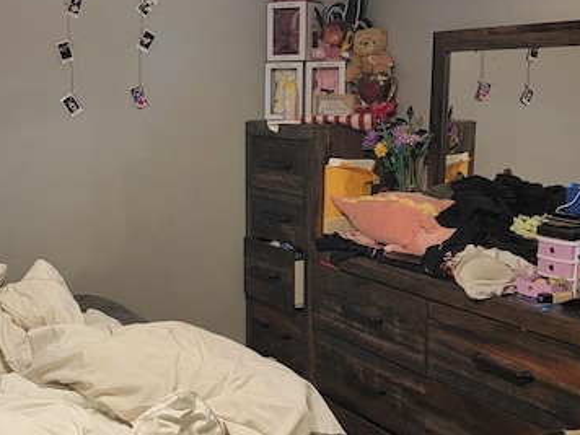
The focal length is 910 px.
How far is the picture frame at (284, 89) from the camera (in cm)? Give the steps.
Edges: (285, 62), (283, 123)
Physical span ≈ 26.6 cm
Apparent span = √((285 − 283)² + (123 − 62)²) = 61 px
Depth = focal length × physical span / apparent span = 910 × 26.6 / 61 = 396.8 cm
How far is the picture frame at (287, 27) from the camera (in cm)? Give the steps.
Edges: (290, 1), (290, 61)
Physical span ≈ 25.9 cm
Apparent span = 61 − 1 = 60 px
Depth = focal length × physical span / apparent span = 910 × 25.9 / 60 = 392.8 cm
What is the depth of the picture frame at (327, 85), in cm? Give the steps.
Edges: (310, 61), (310, 120)
Physical span ≈ 25.0 cm
Apparent span = 120 − 61 = 59 px
Depth = focal length × physical span / apparent span = 910 × 25.0 / 59 = 385.6 cm
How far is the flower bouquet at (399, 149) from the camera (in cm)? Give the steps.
Edges: (407, 109), (407, 190)
Physical span ≈ 31.7 cm
Apparent span = 190 − 109 = 81 px
Depth = focal length × physical span / apparent span = 910 × 31.7 / 81 = 356.1 cm
